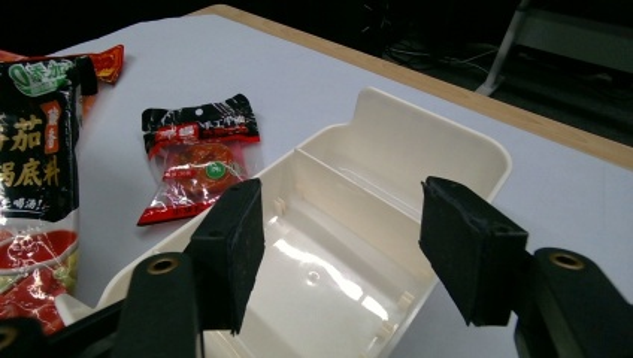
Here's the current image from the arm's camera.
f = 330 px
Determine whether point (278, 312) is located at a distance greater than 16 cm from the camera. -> yes
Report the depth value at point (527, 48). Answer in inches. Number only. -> 72
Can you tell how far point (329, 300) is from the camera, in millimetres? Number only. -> 227
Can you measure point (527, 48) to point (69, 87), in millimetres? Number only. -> 2224
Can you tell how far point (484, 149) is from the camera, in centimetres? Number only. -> 22
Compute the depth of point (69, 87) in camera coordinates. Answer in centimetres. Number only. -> 22
